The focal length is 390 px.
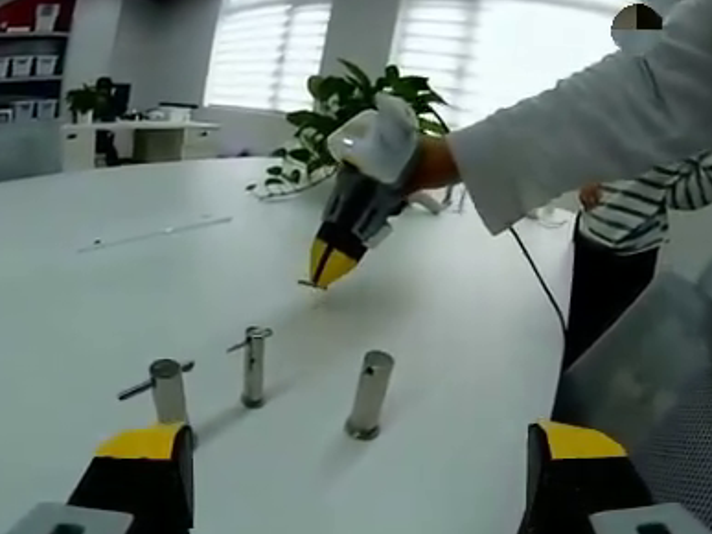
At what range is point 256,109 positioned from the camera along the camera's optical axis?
3.53 metres

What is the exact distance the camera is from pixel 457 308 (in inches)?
19.26

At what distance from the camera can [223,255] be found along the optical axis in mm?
525

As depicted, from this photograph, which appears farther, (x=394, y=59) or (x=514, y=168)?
(x=394, y=59)

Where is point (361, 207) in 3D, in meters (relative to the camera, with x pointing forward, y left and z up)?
(0.394, -0.006, 0.061)

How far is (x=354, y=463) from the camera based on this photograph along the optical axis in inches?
9.29

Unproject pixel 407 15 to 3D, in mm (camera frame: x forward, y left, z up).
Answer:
(2467, -391, 1884)

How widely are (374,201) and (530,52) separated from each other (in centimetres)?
239.6

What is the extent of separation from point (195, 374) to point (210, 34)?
182.68 inches

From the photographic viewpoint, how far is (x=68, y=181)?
77.8 centimetres

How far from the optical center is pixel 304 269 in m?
0.53

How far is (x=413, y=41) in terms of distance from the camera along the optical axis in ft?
8.21

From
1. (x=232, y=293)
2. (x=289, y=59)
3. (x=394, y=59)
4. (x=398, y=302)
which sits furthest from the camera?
(x=289, y=59)

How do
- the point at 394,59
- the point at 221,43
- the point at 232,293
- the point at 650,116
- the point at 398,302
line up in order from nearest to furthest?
the point at 650,116, the point at 232,293, the point at 398,302, the point at 394,59, the point at 221,43

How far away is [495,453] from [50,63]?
569.1cm

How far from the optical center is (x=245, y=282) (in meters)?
0.46

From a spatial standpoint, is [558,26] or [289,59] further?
[289,59]

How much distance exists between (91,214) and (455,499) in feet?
2.28

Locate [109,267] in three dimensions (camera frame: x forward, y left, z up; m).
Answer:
(0.418, 0.309, -0.002)

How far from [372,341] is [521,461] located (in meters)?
0.19

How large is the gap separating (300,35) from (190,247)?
10.832 feet

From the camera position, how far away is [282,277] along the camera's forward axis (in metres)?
0.49

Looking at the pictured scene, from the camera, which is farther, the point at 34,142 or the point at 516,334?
the point at 34,142
